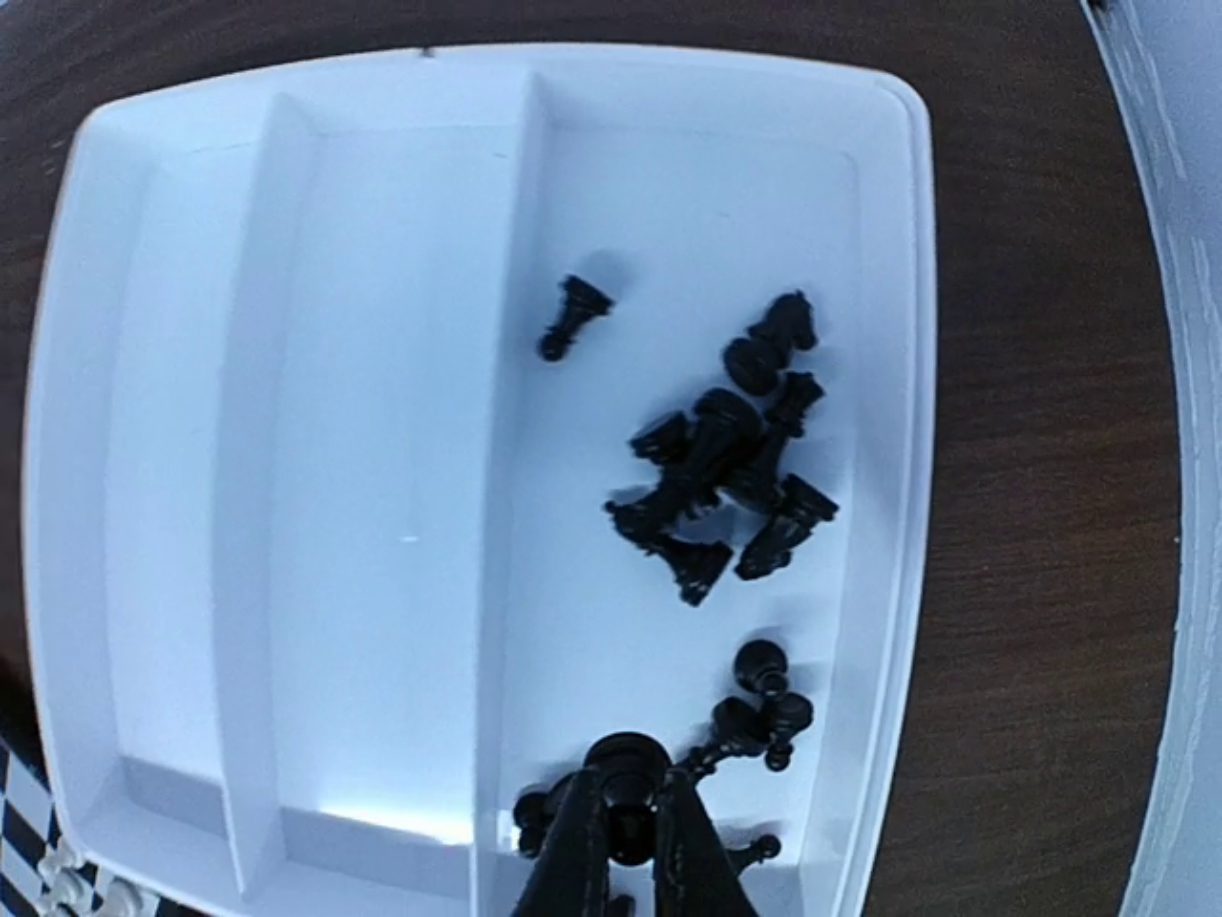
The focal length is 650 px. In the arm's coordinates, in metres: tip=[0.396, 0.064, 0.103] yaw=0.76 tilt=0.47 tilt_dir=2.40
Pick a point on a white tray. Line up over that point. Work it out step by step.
White tray: pixel (340, 606)
Spot straight below the gripper: (630, 800)
Error right in the picture ≈ -0.092 m
Error up in the picture ≈ 0.014 m
Picture right, in the arm's axes = (cos(yaw), sin(yaw)) = (cos(0.76), sin(0.76)) = (0.725, 0.689)
Picture up, in the arm's axes = (-sin(yaw), cos(yaw)) = (-0.689, 0.725)
Move = error right × picture right + error up × picture up = -0.092 × (0.725, 0.689) + 0.014 × (-0.689, 0.725) = (-0.076, -0.053) m
New position = tip + move = (0.396, 0.064) + (-0.076, -0.053) = (0.320, 0.011) m
Distance to move = √((-0.076)² + (-0.053)²) = 0.093 m
Lined up before the move (within 0.02 m)? 0.093 ≥ 0.02, so no
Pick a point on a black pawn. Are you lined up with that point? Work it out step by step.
Black pawn: pixel (587, 300)
Spot straight below the gripper: (630, 800)
Error right in the picture ≈ -0.012 m
Error up in the picture ≈ 0.100 m
Picture right, in the arm's axes = (cos(yaw), sin(yaw)) = (cos(0.76), sin(0.76)) = (0.725, 0.689)
Picture up, in the arm's axes = (-sin(yaw), cos(yaw)) = (-0.689, 0.725)
Move = error right × picture right + error up × picture up = -0.012 × (0.725, 0.689) + 0.100 × (-0.689, 0.725) = (-0.078, 0.064) m
New position = tip + move = (0.396, 0.064) + (-0.078, 0.064) = (0.318, 0.128) m
Distance to move = √((-0.078)² + 0.064²) = 0.101 m
Lined up (within 0.02 m)? 0.101 ≥ 0.02, so no
